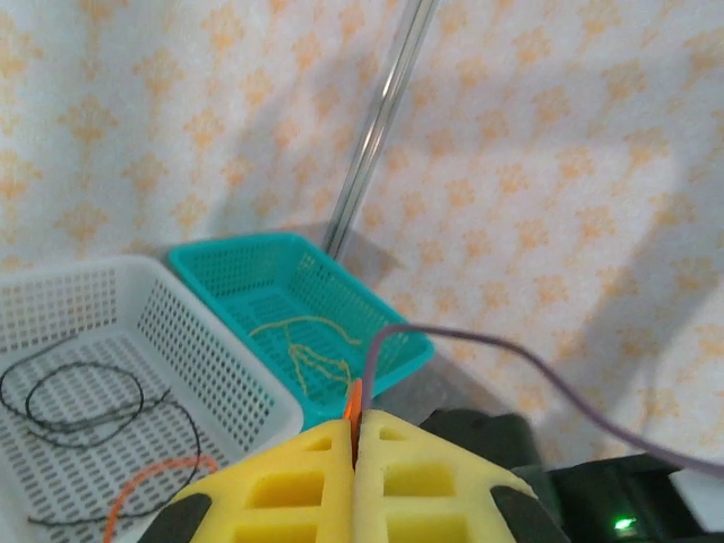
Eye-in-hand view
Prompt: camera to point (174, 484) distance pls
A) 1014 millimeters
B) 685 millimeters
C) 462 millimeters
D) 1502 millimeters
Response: C

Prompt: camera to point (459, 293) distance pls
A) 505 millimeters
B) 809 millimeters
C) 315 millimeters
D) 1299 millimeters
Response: B

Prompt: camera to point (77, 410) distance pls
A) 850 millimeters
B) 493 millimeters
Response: B

